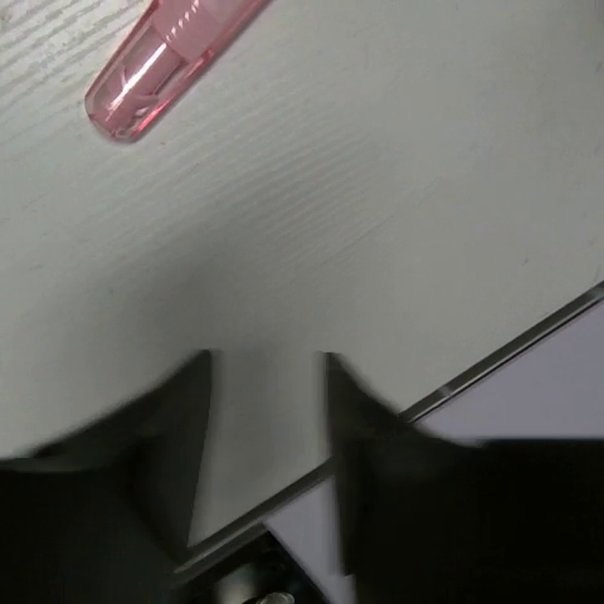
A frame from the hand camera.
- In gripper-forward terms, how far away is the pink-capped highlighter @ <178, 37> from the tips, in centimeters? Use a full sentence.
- For the fingertips to be even with the pink-capped highlighter @ <178, 37>, the arm must advance 9.1 centimeters.
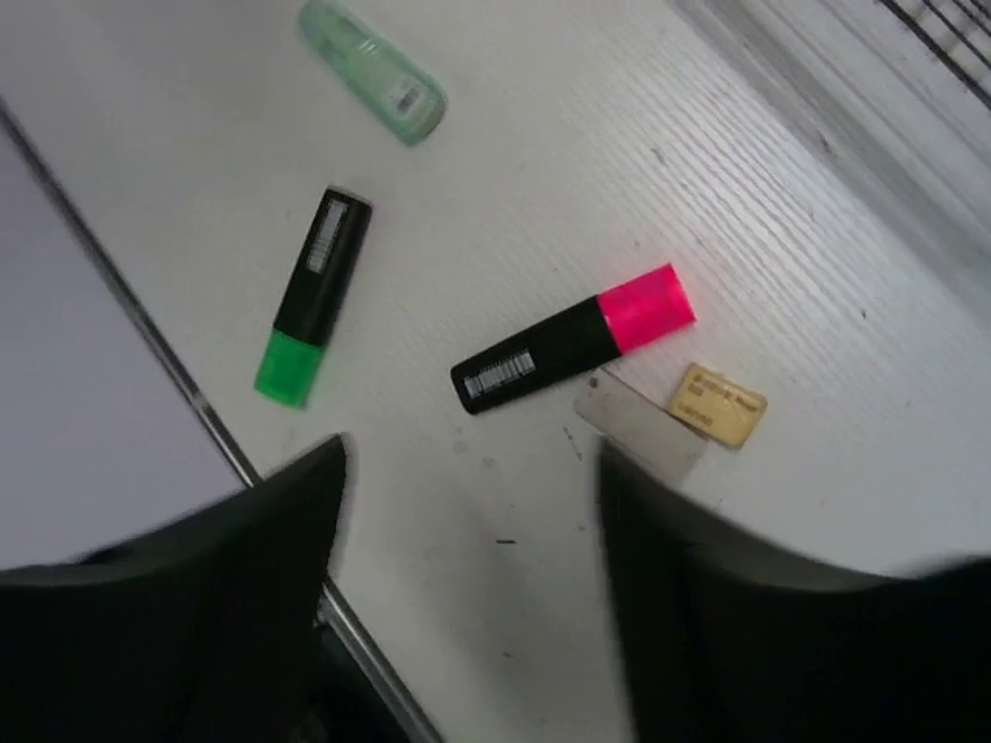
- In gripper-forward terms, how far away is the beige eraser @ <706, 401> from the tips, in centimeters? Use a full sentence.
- For the fingertips to be even with the beige eraser @ <706, 401>, the arm must advance 6.3 centimeters.
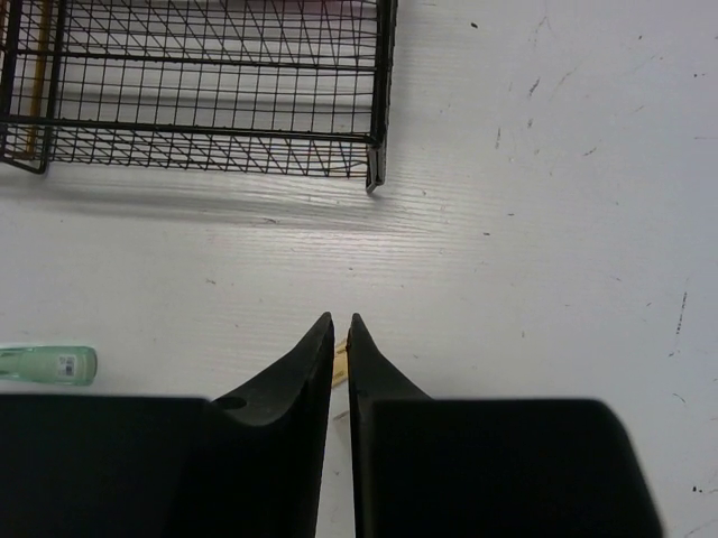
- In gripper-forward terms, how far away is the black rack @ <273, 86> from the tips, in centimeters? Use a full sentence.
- For the fingertips to be even with the black rack @ <273, 86>, the arm must advance 22.6 centimeters.
